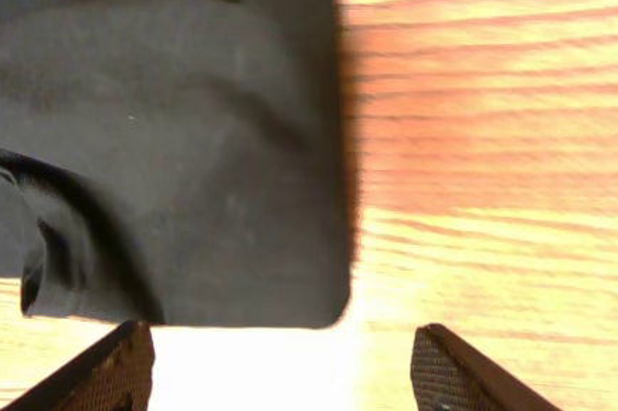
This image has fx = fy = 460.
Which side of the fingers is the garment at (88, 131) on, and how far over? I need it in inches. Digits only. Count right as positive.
-3.9
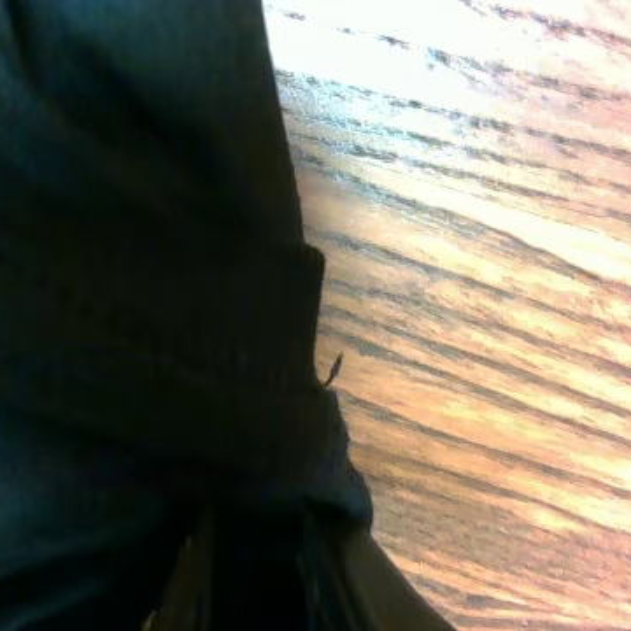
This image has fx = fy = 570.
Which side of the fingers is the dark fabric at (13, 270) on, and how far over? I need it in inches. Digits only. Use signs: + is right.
-1.5
